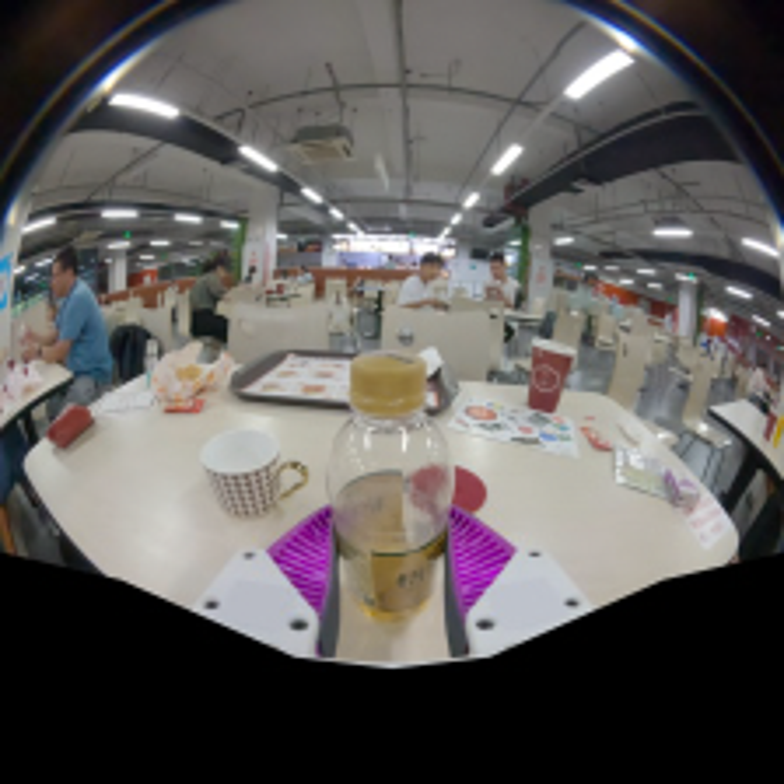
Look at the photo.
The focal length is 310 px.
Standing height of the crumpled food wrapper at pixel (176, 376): 5.8 centimeters
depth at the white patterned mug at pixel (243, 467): 28.5 centimeters
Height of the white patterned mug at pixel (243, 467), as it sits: 5.9 centimeters
